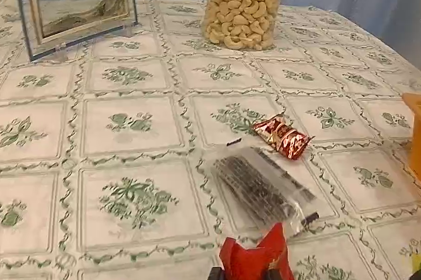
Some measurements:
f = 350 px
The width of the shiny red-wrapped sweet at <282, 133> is 25mm.
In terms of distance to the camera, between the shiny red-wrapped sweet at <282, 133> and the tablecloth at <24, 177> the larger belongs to the shiny red-wrapped sweet.
